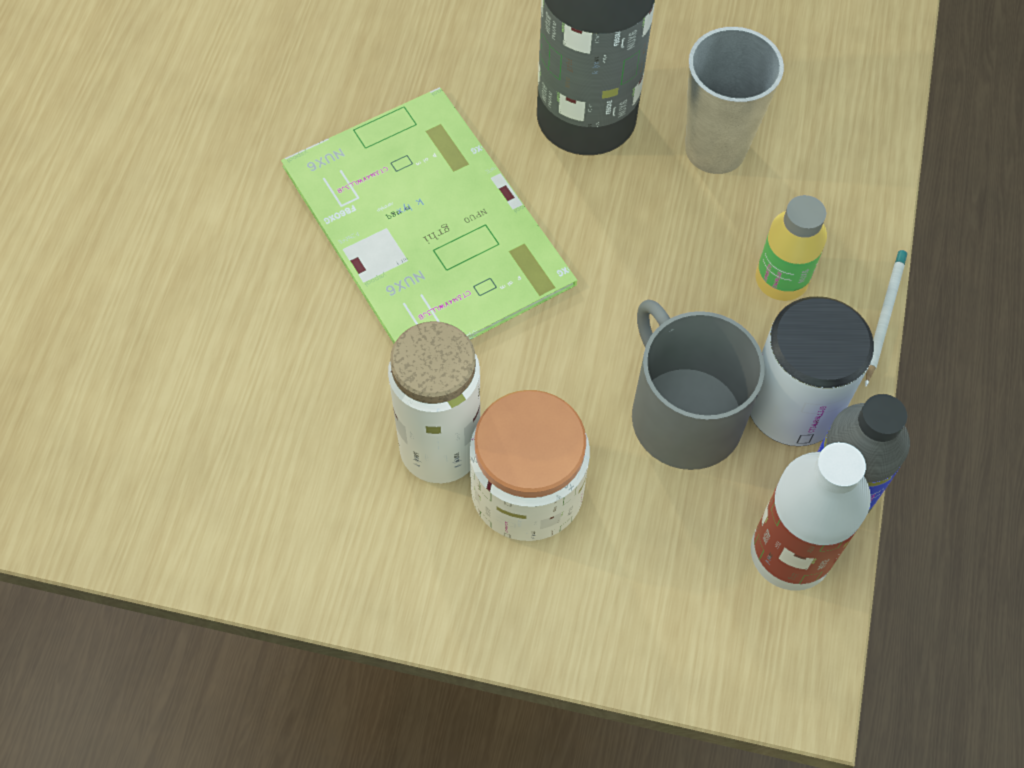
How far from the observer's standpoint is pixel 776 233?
3.477 feet

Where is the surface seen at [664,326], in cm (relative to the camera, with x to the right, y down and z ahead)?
(11.1, -4.2, 100.1)

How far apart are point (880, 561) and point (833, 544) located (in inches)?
42.19

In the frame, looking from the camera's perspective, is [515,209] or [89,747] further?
[89,747]

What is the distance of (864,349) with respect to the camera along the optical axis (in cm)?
97.3

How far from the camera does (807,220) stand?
1037 mm

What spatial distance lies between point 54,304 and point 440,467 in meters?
0.355

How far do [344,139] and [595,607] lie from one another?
45.8 cm

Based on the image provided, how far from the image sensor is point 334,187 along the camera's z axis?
3.775ft

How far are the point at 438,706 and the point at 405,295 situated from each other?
0.890 metres

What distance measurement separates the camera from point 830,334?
0.978 meters

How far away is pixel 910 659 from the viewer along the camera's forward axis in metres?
1.876

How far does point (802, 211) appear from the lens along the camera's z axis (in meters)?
1.041

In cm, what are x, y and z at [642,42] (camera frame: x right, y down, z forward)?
(10.2, -26.8, 107.6)

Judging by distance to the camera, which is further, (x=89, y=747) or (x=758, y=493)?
(x=89, y=747)

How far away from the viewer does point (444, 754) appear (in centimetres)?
181.1

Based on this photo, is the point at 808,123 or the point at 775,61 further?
the point at 808,123

